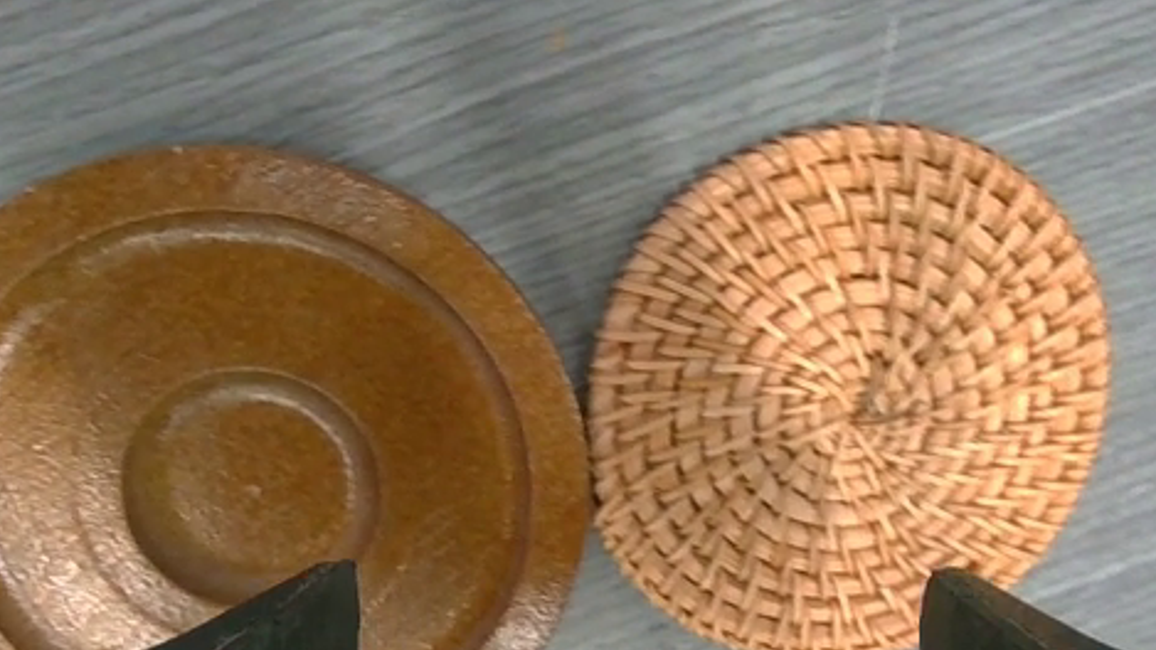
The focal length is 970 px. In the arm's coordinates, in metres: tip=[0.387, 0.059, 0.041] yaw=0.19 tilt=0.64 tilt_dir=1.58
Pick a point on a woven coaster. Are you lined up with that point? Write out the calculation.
Woven coaster: pixel (851, 360)
Going straight down, the gripper lands at: (619, 539)
Offset right in the image ≈ 0.041 m
Offset up in the image ≈ 0.031 m
Image right, in the arm's axes = (cos(yaw), sin(yaw)) = (cos(0.19), sin(0.19)) = (0.982, 0.189)
Image up, in the arm's axes = (-sin(yaw), cos(yaw)) = (-0.189, 0.982)
Move = offset right × image right + offset up × image up = 0.041 × (0.982, 0.189) + 0.031 × (-0.189, 0.982) = (0.034, 0.038) m
Target = tip + move = (0.387, 0.059) + (0.034, 0.038) = (0.421, 0.097) m
Length of the move = √(0.034² + 0.038²) = 0.051 m
Lined up (within 0.02 m)? 0.051 ≥ 0.02, so no
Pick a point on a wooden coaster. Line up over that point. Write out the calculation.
Wooden coaster: pixel (200, 373)
Going straight down, the gripper lands at: (619, 539)
Offset right in the image ≈ -0.066 m
Offset up in the image ≈ 0.031 m
Image right, in the arm's axes = (cos(yaw), sin(yaw)) = (cos(0.19), sin(0.19)) = (0.982, 0.189)
Image up, in the arm's axes = (-sin(yaw), cos(yaw)) = (-0.189, 0.982)
Move = offset right × image right + offset up × image up = -0.066 × (0.982, 0.189) + 0.031 × (-0.189, 0.982) = (-0.071, 0.018) m
Target = tip + move = (0.387, 0.059) + (-0.071, 0.018) = (0.316, 0.077) m
Length of the move = √((-0.071)² + 0.018²) = 0.073 m
Lined up to begin with (within 0.02 m)? 0.073 ≥ 0.02, so no
